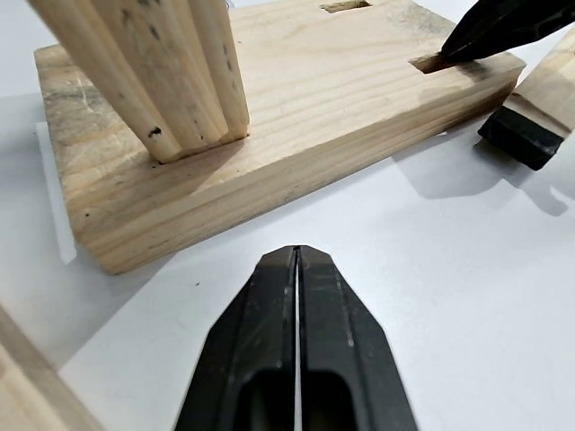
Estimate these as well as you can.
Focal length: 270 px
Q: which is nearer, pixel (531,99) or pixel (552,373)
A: pixel (552,373)
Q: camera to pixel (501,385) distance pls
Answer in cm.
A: 10
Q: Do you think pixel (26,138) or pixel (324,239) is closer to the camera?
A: pixel (324,239)
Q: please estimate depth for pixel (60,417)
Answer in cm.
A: 7
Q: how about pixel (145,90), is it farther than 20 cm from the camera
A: Nope
